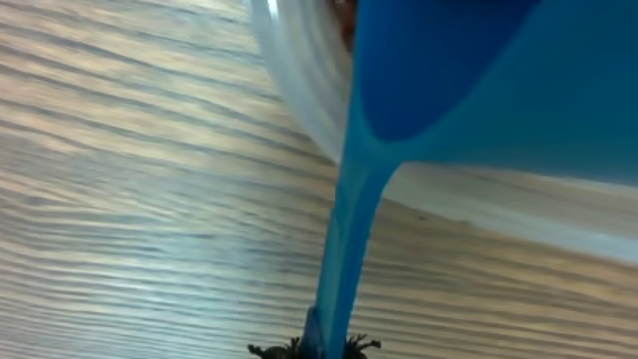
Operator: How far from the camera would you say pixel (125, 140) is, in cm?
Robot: About 15.8cm
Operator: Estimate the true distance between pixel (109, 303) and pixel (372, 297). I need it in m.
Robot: About 0.091m
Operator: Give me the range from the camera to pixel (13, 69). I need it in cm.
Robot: About 15.0cm
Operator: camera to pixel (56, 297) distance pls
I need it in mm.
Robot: About 180mm
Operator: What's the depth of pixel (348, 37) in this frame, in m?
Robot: About 0.138m
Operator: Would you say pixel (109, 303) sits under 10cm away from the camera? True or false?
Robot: False
